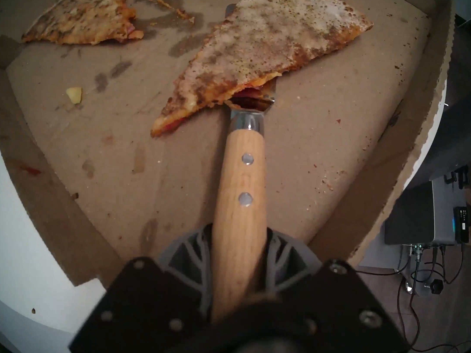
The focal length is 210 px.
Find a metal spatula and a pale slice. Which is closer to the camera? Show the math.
Metal spatula: at (240, 191), depth ≈ 10.9 cm
Pale slice: at (267, 35), depth ≈ 16.4 cm
Depths: 10.9 < 16.4
Answer: metal spatula
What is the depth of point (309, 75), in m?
0.17
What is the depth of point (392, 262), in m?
0.70
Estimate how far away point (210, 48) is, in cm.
15.9
